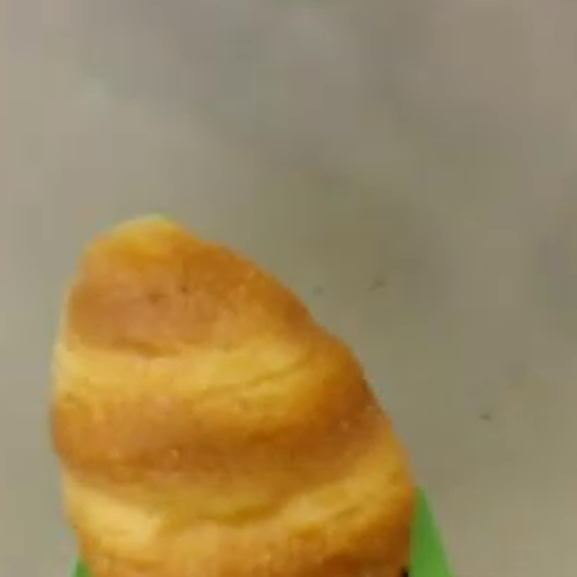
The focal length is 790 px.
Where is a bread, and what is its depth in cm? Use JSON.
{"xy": [240, 483], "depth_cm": 10.8}
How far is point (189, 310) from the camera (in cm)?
11.1
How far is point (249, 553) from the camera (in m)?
0.107
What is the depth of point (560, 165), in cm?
30.1
